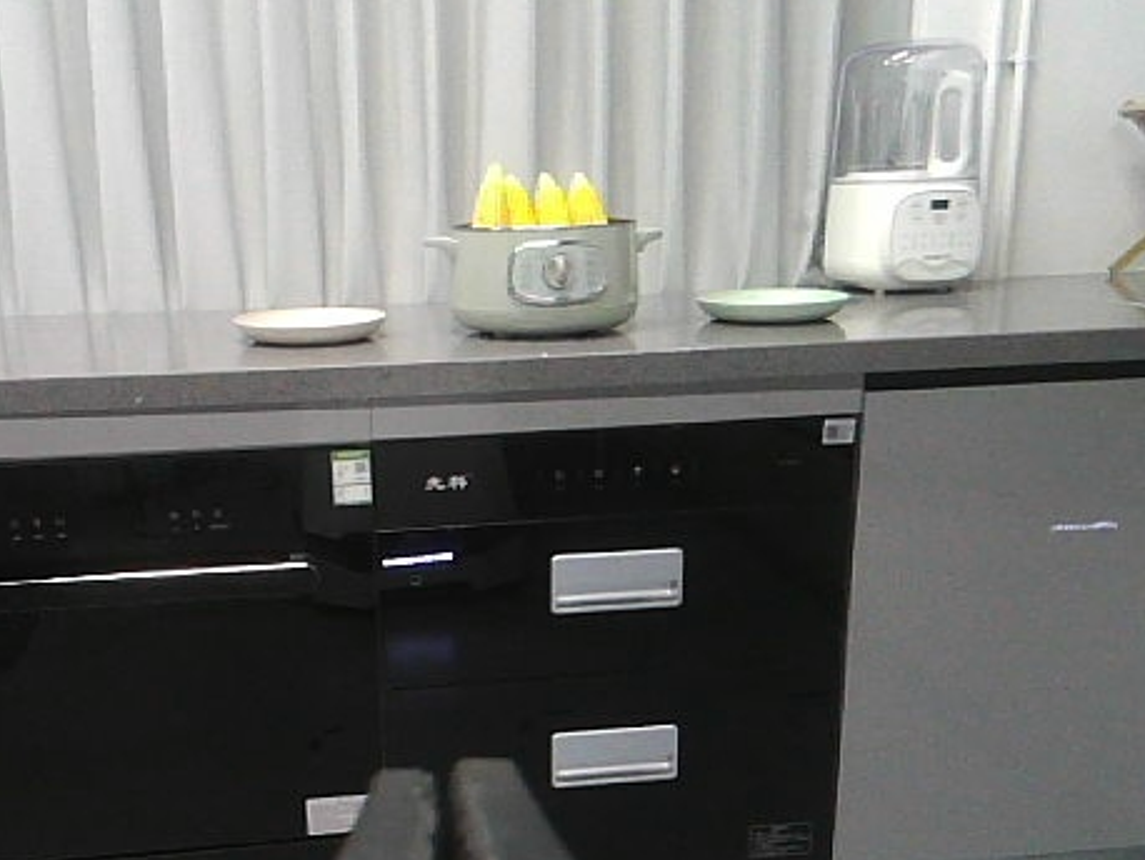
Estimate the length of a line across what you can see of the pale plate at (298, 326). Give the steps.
Real size: about 17.3 cm
Endpoints: (238, 326), (378, 326)
Apparent size = 378 - 238 = 140 px
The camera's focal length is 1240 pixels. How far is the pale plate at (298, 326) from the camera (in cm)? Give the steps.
Distance from the camera = focal length * real size / apparent size = 1240 * 17.3 / 140 = 153.2 cm
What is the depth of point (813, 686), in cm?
159.0
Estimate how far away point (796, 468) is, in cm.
149.6
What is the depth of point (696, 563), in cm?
153.1
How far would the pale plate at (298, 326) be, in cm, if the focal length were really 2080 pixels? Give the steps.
Distance from the camera = focal length * real size / apparent size = 2080 * 17.3 / 140 = 257.0 cm
